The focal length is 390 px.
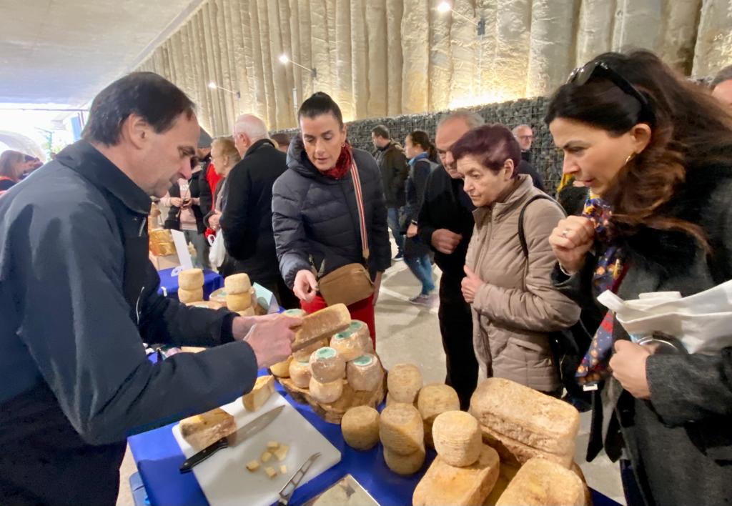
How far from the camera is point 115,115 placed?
0.88 m

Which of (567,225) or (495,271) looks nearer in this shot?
(567,225)

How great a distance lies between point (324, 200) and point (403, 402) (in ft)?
3.90

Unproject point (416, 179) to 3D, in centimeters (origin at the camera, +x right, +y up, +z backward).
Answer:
(54, 78, -414)

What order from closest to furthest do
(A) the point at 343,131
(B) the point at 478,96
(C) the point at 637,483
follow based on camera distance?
(C) the point at 637,483, (A) the point at 343,131, (B) the point at 478,96

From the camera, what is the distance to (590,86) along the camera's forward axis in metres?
0.90

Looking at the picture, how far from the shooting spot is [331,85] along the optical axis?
815 cm

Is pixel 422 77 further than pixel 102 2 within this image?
No

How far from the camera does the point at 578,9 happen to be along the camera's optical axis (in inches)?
163

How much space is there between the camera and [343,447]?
1.04 m

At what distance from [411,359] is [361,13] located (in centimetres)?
652

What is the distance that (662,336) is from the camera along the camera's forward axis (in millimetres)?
809

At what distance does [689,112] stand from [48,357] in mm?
1385

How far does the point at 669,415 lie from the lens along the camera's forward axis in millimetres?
787

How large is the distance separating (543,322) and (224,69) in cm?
1266

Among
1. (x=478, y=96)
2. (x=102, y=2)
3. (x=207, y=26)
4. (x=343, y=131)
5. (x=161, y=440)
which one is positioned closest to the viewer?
(x=161, y=440)

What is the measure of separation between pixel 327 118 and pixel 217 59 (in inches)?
473

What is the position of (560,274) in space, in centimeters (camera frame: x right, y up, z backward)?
(62, -7, -123)

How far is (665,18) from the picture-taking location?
3.47m

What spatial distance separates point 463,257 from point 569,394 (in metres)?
0.78

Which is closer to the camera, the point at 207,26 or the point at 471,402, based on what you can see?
the point at 471,402

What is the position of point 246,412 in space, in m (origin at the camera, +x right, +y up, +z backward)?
(-0.36, -0.49, -1.18)

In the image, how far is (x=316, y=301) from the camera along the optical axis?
6.77ft
